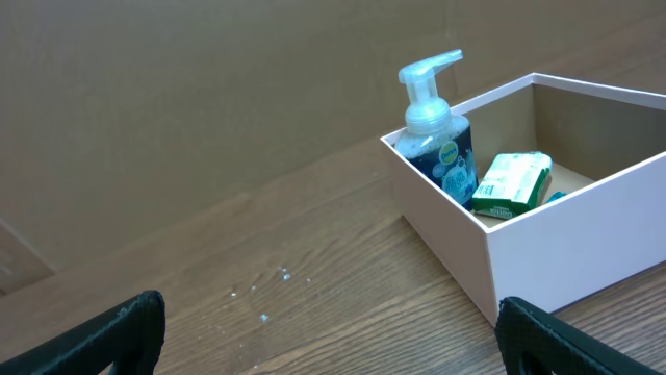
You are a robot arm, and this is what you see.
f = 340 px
**what sideways move puts the gripper in line with the bottle?**
9.2 cm to the right

**What is the projected distance from the fingertips to the bottle along the approach direction?**
Around 23.1 cm

